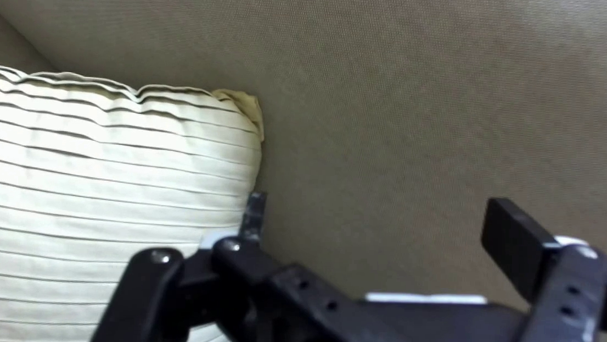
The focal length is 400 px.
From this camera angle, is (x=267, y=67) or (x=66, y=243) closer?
(x=66, y=243)

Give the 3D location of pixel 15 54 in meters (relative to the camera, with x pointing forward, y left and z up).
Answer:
(0.462, 0.336, 0.136)

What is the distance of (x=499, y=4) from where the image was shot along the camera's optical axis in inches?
9.30

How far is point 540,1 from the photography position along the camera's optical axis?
23.2 cm

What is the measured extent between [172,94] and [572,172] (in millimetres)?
268

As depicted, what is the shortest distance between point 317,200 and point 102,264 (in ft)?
0.54

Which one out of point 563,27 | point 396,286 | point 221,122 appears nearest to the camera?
point 563,27

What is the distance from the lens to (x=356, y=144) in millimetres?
296

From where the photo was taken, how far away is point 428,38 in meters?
0.25

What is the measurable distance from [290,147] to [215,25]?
10.7 centimetres

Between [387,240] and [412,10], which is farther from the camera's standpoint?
[387,240]

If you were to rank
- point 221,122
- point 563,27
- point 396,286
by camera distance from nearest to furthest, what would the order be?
point 563,27, point 221,122, point 396,286

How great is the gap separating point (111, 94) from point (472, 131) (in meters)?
0.24

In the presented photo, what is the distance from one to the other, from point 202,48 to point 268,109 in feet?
0.23

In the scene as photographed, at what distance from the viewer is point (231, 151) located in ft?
0.96

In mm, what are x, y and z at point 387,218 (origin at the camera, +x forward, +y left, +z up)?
(313, -65, -36)

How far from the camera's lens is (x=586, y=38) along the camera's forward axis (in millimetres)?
233

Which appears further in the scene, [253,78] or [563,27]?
[253,78]

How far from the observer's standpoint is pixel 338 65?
0.28m

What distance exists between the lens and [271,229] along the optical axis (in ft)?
1.23

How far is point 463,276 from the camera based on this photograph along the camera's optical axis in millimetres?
312

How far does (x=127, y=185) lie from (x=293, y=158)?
0.13 meters

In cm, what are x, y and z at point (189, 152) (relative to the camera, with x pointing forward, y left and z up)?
(27.3, 7.8, 1.3)
